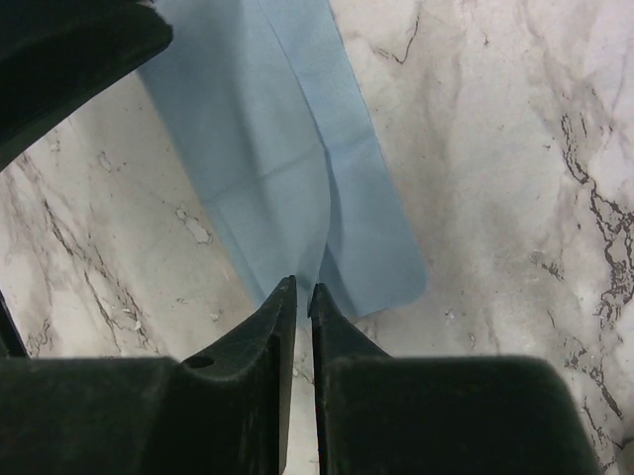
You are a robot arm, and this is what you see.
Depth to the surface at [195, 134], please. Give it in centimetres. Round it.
15
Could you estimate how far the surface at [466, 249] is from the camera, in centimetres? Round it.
13
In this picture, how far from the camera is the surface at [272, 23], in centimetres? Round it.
13
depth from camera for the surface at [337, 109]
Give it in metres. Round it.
0.13
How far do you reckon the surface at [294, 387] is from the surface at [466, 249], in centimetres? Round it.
10
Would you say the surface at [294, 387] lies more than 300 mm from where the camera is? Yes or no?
no
